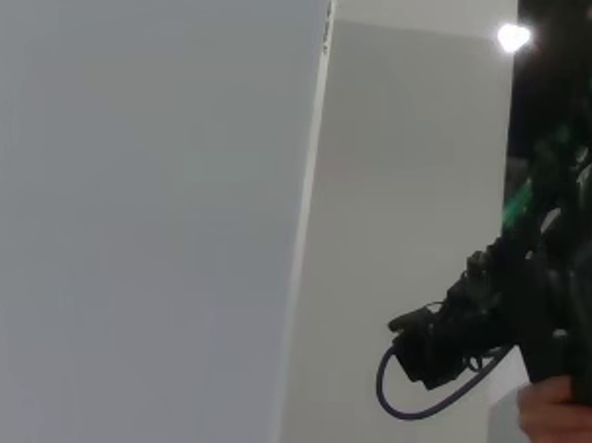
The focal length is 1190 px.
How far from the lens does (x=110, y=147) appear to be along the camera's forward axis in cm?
90.9

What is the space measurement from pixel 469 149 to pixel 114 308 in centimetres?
123.6

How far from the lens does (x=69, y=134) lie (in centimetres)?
91.1

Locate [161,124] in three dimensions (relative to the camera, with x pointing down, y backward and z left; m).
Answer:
(-0.075, -0.918, 0.104)

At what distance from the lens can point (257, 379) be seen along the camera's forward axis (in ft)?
2.834

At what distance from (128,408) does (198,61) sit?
277 mm

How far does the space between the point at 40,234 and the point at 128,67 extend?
152 mm

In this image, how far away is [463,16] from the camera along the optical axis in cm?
211.3

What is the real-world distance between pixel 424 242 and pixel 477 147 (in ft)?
0.633

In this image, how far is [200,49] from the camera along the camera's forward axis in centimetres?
94.0

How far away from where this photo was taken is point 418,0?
6.955ft

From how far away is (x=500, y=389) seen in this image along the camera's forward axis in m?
1.884

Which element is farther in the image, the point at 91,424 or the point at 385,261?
the point at 385,261

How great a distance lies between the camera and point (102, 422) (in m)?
0.847

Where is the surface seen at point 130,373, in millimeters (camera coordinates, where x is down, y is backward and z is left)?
(110, -858, 119)

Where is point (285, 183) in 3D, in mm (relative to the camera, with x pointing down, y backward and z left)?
(-29, -909, 8)

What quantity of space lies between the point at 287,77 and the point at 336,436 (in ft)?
3.287

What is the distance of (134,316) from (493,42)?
1.362 meters

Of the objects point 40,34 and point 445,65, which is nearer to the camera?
point 40,34

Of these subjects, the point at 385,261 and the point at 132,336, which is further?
the point at 385,261

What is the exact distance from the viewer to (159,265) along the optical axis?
2.898ft
